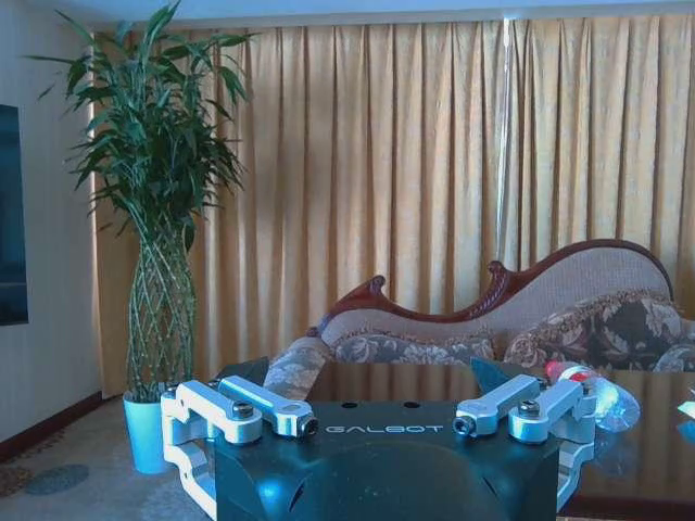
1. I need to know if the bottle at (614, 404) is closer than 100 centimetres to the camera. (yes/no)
yes
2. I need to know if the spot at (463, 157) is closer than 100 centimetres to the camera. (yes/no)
no
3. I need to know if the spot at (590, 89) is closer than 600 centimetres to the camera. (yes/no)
yes
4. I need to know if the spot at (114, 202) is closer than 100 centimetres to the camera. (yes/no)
no
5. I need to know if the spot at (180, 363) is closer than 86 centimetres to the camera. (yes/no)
no
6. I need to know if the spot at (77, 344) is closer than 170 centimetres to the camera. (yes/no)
no
